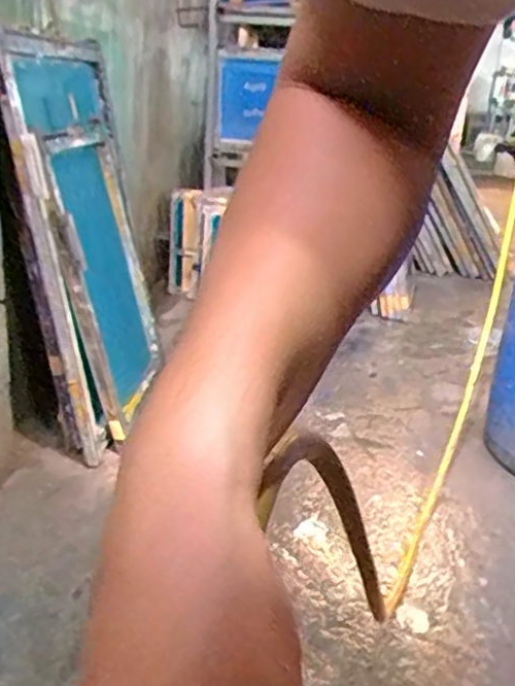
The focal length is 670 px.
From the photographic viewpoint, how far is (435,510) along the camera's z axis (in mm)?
1463

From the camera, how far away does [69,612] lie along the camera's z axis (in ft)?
3.645

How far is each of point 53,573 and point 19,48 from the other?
1.038 m

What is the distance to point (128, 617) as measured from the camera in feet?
0.638

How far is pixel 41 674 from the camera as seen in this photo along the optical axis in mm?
979

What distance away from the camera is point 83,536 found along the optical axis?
4.355 ft

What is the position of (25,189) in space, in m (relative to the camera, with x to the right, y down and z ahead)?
(-0.447, -0.296, 1.300)

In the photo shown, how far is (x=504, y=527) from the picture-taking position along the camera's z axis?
4.704 feet

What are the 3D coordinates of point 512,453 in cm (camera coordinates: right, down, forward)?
(61.7, 26.9, 162.1)

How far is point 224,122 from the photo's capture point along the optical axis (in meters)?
2.850

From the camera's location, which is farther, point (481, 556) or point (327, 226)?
point (481, 556)

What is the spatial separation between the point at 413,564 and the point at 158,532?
119.1 cm

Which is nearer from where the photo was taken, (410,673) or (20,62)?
(410,673)

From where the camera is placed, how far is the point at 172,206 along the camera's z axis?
2872 millimetres

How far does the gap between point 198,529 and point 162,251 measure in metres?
2.771

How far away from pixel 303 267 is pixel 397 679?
0.958 metres

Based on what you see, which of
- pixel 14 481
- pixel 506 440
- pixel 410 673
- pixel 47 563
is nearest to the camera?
pixel 410 673

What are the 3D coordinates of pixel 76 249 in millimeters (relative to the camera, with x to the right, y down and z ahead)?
(-389, -200, 1448)

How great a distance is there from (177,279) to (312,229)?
2640 mm

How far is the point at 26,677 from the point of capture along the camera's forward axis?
3.183 feet

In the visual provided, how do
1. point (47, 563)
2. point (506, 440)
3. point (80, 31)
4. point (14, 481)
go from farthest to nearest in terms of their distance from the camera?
1. point (80, 31)
2. point (506, 440)
3. point (14, 481)
4. point (47, 563)

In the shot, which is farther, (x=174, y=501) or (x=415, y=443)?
(x=415, y=443)

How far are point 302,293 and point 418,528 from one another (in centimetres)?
123.1
